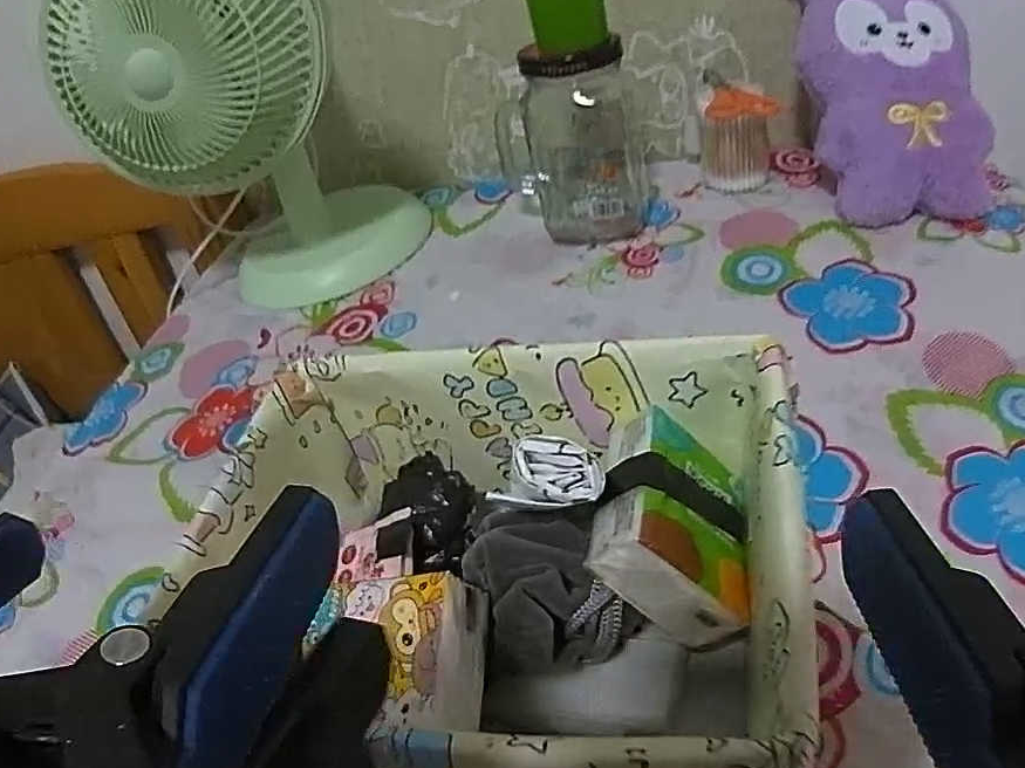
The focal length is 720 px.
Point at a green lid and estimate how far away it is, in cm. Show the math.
Location: (565, 6)
Edges: (531, 21), (604, 7)
Apparent span = √((604 − 531)² + (21 − 7)²) = 74 px
Physical span ≈ 4.8 cm
Distance from the camera = focal length × physical span / apparent span = 720 × 4.8 / 74 = 46.7 cm
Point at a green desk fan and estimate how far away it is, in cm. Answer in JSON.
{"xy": [180, 11], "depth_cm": 35.7}
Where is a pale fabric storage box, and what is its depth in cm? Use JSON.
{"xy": [336, 429], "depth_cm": 29.3}
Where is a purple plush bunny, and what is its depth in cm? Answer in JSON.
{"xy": [883, 53], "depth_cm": 45.8}
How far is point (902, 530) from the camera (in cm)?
9.7
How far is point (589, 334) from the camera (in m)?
0.438
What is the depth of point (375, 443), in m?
0.298
